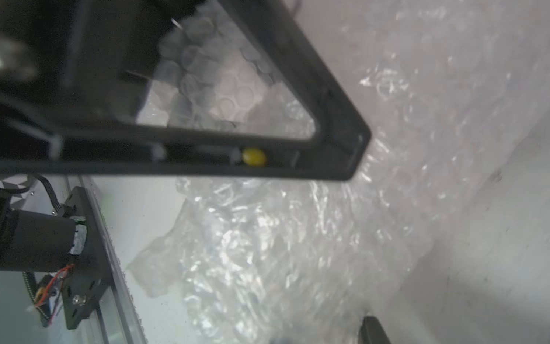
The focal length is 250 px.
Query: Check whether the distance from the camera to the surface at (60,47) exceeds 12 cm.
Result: no
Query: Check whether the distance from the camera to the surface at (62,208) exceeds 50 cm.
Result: no
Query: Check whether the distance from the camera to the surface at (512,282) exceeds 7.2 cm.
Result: yes
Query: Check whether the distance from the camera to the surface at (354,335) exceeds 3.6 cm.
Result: yes
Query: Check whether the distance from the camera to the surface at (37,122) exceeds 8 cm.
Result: no
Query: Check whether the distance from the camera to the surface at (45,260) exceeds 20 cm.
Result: yes
